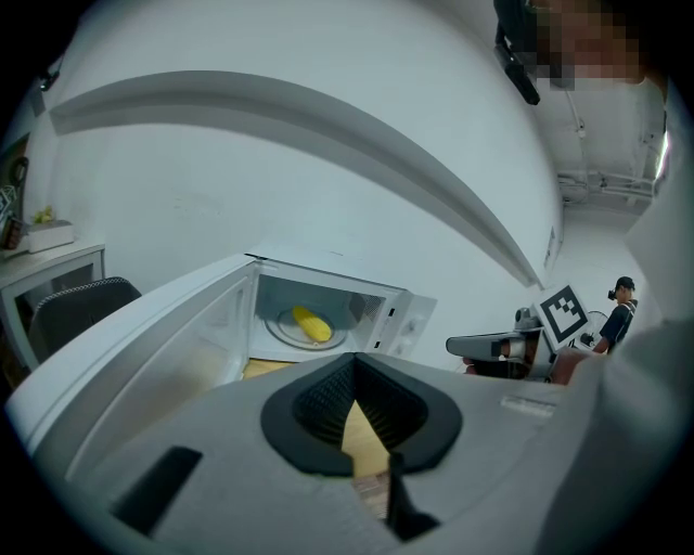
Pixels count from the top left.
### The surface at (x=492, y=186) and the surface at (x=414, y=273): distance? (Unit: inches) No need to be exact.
27 inches

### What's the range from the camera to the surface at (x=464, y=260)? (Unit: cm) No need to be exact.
95 centimetres

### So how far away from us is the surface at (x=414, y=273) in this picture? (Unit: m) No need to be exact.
0.85 metres

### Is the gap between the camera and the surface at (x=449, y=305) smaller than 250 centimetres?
Yes

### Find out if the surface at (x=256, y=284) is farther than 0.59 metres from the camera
No

